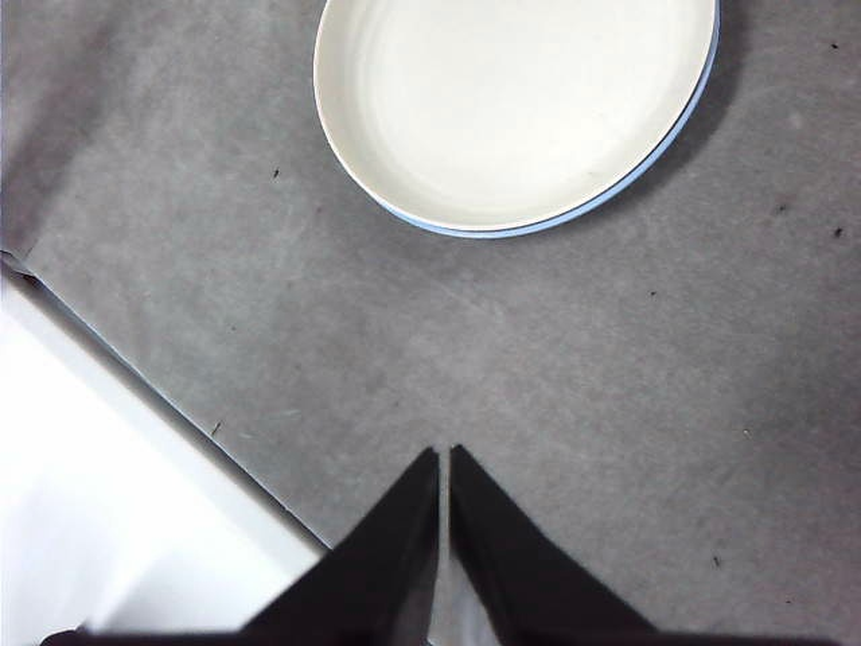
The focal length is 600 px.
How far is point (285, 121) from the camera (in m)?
0.382
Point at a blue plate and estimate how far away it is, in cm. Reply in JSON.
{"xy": [673, 135], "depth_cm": 26.7}
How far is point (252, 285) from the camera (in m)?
0.365
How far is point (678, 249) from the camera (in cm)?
28.1
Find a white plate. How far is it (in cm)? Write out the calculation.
Pixel: (518, 101)
Edge pixels: (319, 119), (688, 119)
Size in the image = 688 − 319 = 369 px
Physical size ≈ 19.1 cm
Distance from the camera = focal length × physical size ÷ size in the image = 600 × 19.1 ÷ 369 = 31.1 cm
